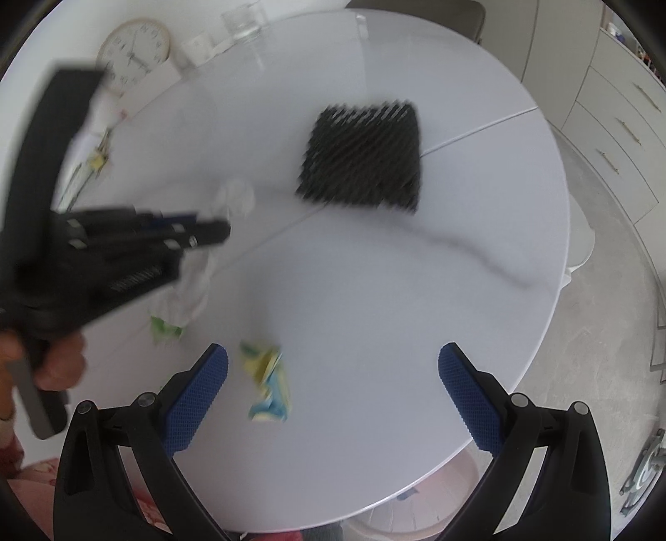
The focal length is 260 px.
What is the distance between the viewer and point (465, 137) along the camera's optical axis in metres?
0.221

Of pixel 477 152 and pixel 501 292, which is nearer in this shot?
pixel 501 292

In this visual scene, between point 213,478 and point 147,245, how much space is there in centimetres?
21.8

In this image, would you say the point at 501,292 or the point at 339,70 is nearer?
the point at 501,292

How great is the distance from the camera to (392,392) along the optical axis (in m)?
0.166

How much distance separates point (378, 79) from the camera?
0.909 ft

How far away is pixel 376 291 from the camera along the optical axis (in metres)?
0.191

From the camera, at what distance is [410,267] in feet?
0.628

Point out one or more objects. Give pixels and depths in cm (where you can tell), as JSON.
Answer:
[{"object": "round white marble table", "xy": [416, 291], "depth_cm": 18.5}, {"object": "black foam mesh mat", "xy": [362, 154]}]

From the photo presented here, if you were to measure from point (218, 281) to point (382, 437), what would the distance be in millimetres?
191

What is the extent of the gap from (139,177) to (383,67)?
43.3 cm

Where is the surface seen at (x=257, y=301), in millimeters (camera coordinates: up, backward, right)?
(-23, -207, -63)

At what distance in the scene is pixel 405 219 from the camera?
0.204m

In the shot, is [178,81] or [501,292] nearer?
[501,292]

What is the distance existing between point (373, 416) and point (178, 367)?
0.182 meters

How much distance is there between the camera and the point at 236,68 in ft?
1.268

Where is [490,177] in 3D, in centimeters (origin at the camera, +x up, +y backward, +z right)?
(9.4, -20.1, 15.3)

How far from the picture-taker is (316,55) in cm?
33.6
